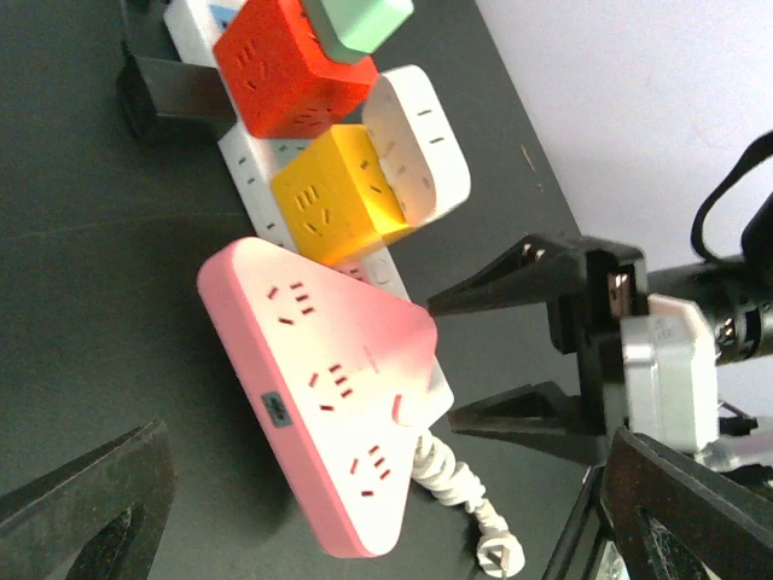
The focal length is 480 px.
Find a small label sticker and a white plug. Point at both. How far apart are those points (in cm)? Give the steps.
Small label sticker: pixel (272, 401), depth ≈ 20.3 cm
White plug: pixel (423, 162), depth ≈ 19.9 cm
Gap in the image plane ≈ 12.0 cm
Depth gap = 20.3 - 19.9 = 0.4 cm
Straight-line distance = √(gap in the image plane² + depth gap²) = √(12.0² + 0.4²) = 12.0 cm
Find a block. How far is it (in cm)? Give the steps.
Position in the image: (291, 91)
Edge pixels: (245, 123), (316, 37)
Span in pixels = √((316 - 245)² + (123 - 37)²) = 112 px
Real span ≈ 6.0 cm
Distance = focal length · real span / span in pixels = 480 · 6.0 / 112 = 25.7 cm
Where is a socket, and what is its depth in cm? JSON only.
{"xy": [331, 353], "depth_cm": 22.1}
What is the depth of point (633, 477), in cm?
8.5
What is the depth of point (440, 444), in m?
0.301
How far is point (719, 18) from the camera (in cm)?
64.7
